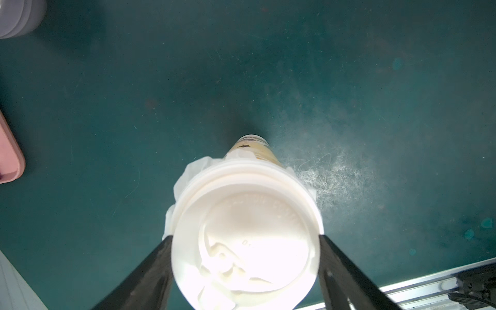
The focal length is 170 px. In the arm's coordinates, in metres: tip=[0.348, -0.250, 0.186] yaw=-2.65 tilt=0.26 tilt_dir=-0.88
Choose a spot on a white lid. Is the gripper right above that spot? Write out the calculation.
White lid: at (247, 218)
Spot straight below the gripper: (246, 248)
Gap right in the picture ≈ 0.001 m
Gap up in the picture ≈ 0.019 m
Picture right, in the arm's axes = (cos(yaw), sin(yaw)) = (cos(-2.65), sin(-2.65)) = (-0.882, -0.472)
Picture up, in the arm's axes = (-sin(yaw), cos(yaw)) = (0.472, -0.882)
Move = gap right × picture right + gap up × picture up = 0.001 × (-0.882, -0.472) + 0.019 × (0.472, -0.882) = (0.008, -0.017) m
Goal = tip + move = (0.348, -0.250) + (0.008, -0.017) = (0.356, -0.267) m
Length of the move = √(0.008² + (-0.017)²) = 0.019 m
Lined up (within 0.02 m)? 0.019 < 0.02, so yes
